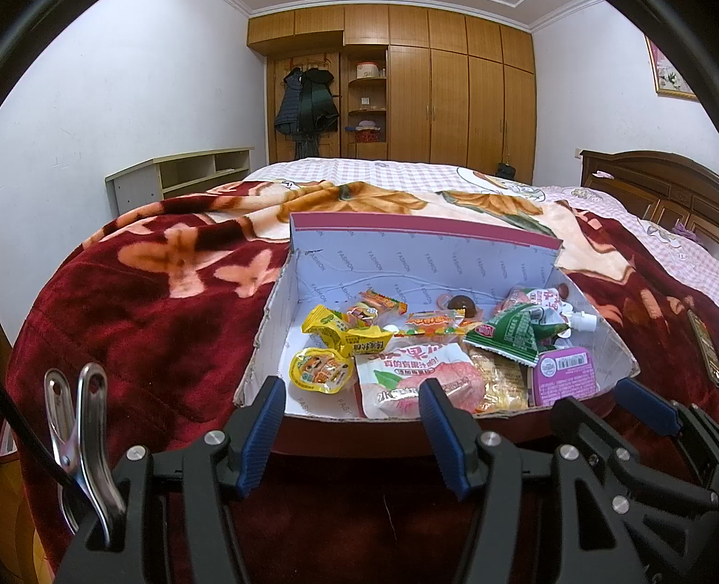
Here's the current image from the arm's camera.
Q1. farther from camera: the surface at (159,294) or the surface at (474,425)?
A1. The surface at (159,294)

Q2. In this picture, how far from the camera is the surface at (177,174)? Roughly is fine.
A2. About 124 centimeters

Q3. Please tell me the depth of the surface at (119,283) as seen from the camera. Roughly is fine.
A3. About 22 centimeters

